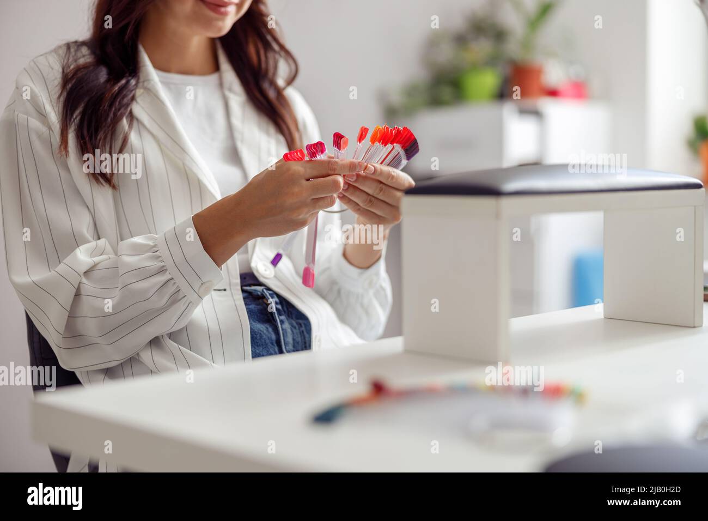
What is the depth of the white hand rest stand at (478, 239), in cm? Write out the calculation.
Opposite edges: (401, 262), (702, 262)
Physical size ≈ 27.5 cm
Size in pixels = 702 - 401 = 301 px
Focal length ≈ 740 px
Depth = focal length * physical size / size in pixels = 740 * 27.5 / 301 = 67.6 cm
